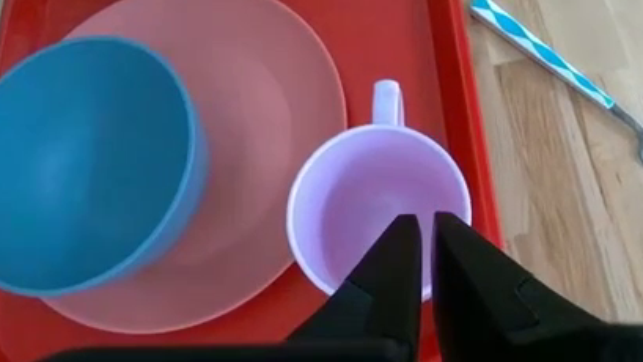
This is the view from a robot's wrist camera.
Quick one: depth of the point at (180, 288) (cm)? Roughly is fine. 33 centimetres.
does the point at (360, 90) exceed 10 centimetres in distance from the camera Yes.
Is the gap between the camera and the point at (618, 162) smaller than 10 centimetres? No.
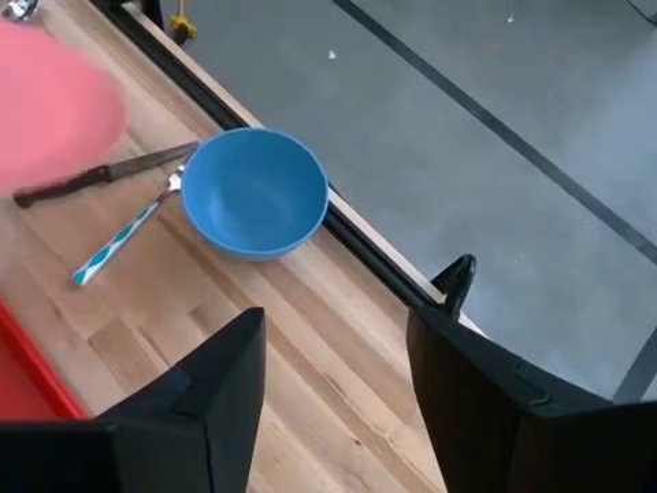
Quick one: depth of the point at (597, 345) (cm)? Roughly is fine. 153 centimetres.
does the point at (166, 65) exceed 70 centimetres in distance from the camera No.
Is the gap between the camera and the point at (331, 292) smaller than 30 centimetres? No.
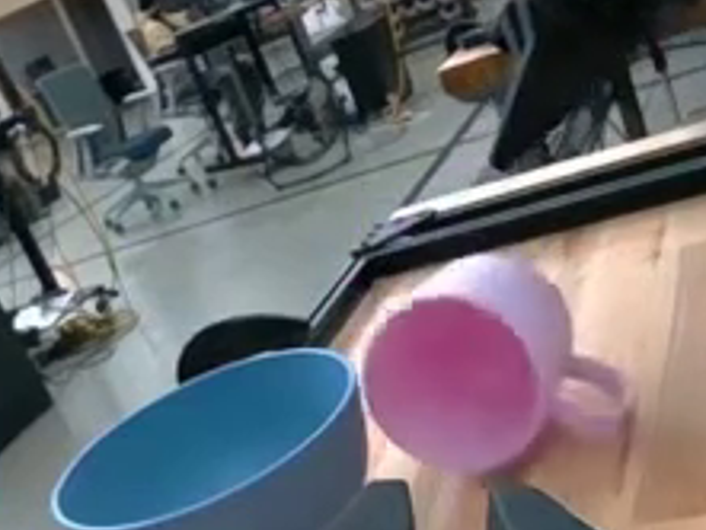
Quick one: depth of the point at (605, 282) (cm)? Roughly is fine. 64 centimetres.
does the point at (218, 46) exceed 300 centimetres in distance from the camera Yes.
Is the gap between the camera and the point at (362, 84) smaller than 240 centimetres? No.
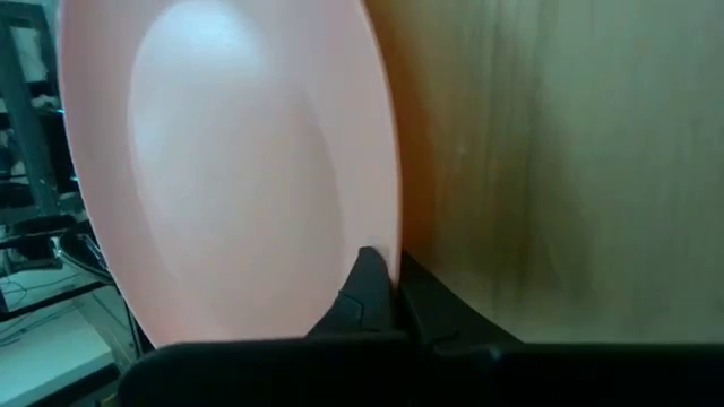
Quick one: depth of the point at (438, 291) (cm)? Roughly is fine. 8 centimetres.
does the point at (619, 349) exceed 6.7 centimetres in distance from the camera No.
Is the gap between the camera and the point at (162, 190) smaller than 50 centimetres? Yes.
